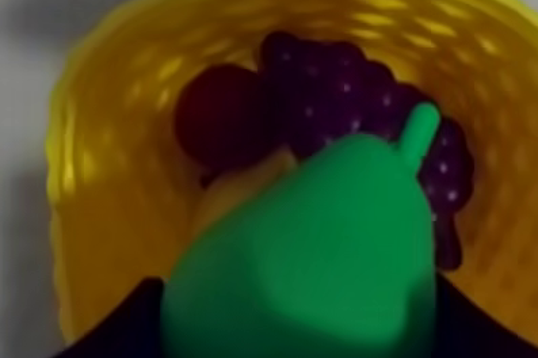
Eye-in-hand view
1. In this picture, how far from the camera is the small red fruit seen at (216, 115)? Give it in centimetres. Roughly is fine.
The small red fruit seen at (216, 115) appears at a camera distance of 24 cm.
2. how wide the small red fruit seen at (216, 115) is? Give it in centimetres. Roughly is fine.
The real width of the small red fruit seen at (216, 115) is roughly 5 cm.
